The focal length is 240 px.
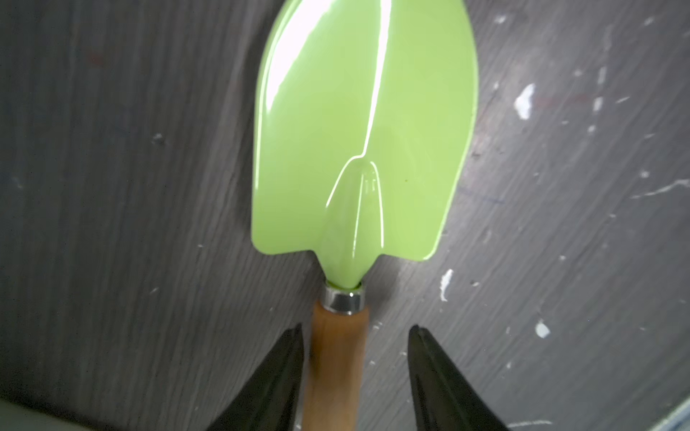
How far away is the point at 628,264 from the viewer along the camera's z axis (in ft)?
0.364

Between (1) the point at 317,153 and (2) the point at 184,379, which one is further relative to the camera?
(2) the point at 184,379

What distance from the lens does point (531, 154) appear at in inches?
3.64

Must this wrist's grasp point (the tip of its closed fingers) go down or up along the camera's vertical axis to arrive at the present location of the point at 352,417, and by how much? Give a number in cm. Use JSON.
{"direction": "down", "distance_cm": 2.4}

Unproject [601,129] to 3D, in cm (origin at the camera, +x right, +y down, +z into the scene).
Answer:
(9.5, -2.8, 9.1)

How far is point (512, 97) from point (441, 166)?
3.5 centimetres

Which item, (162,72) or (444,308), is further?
(444,308)

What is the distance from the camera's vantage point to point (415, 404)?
3.51 inches

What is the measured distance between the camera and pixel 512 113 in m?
0.087

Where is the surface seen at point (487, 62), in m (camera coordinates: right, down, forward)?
(0.046, -0.046, 0.082)

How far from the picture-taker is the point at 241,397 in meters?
0.062

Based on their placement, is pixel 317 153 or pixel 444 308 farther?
pixel 444 308

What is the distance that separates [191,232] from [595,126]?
159mm

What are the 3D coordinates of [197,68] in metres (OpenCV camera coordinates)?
(-0.049, -0.042, 0.077)

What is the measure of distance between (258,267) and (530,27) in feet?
0.417

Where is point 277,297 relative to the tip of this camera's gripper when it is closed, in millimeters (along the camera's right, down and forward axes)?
(-32, -14, 9)

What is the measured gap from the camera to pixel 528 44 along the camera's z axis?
81 mm

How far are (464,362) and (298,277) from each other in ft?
0.312

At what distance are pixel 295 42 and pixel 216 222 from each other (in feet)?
0.217

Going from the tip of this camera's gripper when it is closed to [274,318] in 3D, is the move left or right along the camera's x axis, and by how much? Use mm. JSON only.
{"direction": "left", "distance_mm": 34}

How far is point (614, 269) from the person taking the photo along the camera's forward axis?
0.365 ft

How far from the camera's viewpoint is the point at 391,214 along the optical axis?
8.6 centimetres

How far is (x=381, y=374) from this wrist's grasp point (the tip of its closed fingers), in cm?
4.2

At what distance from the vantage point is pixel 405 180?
8.4 centimetres

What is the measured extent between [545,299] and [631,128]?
7.4 cm
